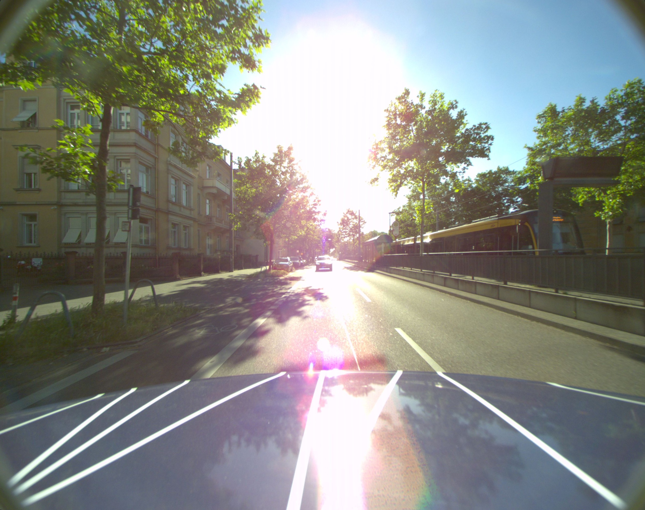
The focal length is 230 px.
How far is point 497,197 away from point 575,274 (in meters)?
41.2

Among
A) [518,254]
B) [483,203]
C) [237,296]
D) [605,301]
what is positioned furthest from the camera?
[483,203]

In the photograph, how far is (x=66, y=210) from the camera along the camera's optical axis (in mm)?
15779

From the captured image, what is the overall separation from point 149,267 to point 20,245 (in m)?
8.05

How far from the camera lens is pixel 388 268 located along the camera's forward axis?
19.4 meters

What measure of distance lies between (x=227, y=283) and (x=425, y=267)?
1168 centimetres

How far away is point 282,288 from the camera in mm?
12589

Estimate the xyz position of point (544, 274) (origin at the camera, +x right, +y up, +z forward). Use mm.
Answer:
(5164, -400, 5290)

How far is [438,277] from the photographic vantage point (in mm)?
10918

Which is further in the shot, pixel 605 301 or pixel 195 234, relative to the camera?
pixel 195 234

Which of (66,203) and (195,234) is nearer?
(66,203)

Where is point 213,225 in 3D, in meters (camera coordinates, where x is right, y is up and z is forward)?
(-12.48, 3.62, 25.55)

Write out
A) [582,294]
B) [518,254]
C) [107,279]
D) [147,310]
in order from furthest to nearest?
[107,279] → [518,254] → [147,310] → [582,294]

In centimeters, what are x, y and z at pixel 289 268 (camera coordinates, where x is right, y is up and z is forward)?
(-364, -114, 2425)

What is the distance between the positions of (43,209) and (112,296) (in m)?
12.5

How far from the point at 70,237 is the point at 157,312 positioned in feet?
54.1

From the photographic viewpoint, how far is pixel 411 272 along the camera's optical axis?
13522mm

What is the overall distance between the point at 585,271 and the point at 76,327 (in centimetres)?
1019

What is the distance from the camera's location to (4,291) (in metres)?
10.1

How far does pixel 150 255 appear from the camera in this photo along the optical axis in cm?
1713

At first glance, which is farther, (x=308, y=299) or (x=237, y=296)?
(x=237, y=296)

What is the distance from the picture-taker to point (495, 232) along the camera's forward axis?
39.2ft

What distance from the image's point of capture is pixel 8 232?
1561 cm
